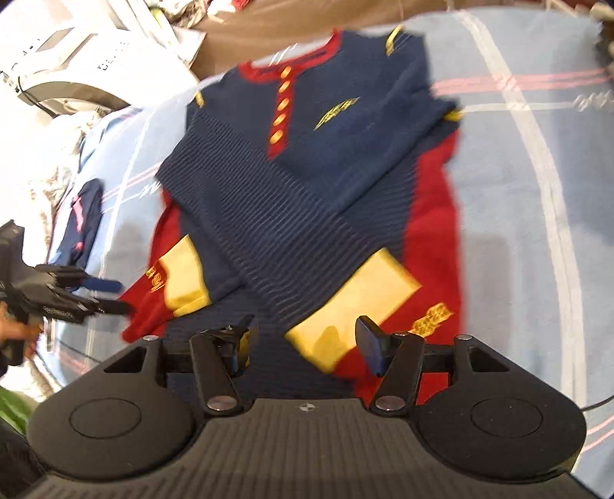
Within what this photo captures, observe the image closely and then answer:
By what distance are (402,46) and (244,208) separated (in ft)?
0.876

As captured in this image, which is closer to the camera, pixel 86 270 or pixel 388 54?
pixel 388 54

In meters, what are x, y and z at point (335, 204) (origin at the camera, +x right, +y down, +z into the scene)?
(0.021, -0.041, 0.238)

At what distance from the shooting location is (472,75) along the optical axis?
222 mm

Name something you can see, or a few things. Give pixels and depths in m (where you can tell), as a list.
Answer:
- yellow band [356,299]
- small navy sweater [291,184]
- pale blue sheet [517,230]: 0.168 m

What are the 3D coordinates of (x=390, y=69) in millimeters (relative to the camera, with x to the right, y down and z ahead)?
(88, -202, 260)

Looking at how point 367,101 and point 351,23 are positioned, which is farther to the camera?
point 351,23

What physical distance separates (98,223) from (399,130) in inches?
22.06

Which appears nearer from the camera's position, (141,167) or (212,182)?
(212,182)

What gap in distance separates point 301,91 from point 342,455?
345 mm

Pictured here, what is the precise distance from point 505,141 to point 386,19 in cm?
92.1

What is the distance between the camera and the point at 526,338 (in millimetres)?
143

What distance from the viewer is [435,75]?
237mm

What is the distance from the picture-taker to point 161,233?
0.330 meters

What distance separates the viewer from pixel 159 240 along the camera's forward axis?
32.8 centimetres

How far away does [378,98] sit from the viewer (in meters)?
0.252

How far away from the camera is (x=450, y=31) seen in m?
0.256

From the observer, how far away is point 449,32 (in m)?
0.257
